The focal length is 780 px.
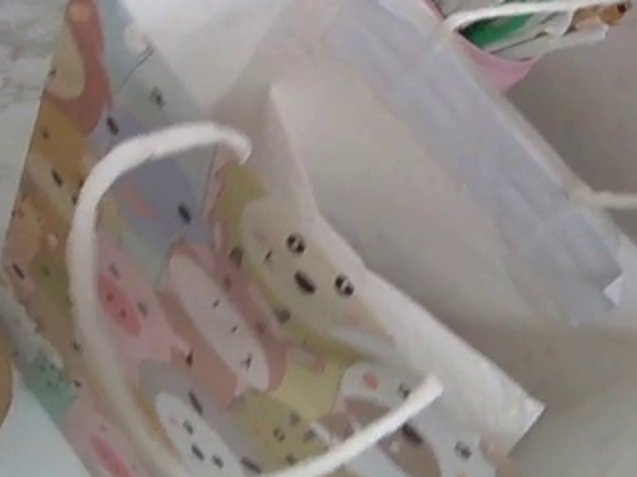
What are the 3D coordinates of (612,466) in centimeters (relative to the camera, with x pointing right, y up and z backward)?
(8.9, -6.9, -24.2)

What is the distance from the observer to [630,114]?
0.696 m

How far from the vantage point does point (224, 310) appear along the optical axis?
24.5 centimetres

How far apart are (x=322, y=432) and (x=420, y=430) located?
1.53 inches

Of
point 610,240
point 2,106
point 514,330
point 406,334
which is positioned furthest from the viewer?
point 2,106

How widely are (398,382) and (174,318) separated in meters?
0.093

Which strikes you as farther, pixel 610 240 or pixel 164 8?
pixel 610 240

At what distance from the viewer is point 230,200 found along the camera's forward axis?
8.53 inches

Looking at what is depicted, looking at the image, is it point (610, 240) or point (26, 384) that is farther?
point (26, 384)

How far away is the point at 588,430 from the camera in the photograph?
0.282 metres

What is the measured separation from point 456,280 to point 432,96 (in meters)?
0.083

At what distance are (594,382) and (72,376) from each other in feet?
0.753

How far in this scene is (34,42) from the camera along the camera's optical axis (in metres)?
0.522

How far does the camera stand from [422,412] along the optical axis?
0.686 feet

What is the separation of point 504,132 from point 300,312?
0.374 feet

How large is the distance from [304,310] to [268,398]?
4.9cm

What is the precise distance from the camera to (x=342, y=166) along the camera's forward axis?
1.129 feet

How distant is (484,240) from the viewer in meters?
0.316

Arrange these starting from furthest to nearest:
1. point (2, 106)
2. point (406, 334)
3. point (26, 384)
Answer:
point (2, 106), point (26, 384), point (406, 334)

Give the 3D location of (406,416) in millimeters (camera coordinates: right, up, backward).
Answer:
(21, -41, -187)

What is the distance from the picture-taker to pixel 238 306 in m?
0.238

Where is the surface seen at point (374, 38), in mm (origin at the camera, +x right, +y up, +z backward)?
(22, 78, -298)

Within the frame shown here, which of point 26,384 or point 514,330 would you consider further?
point 26,384
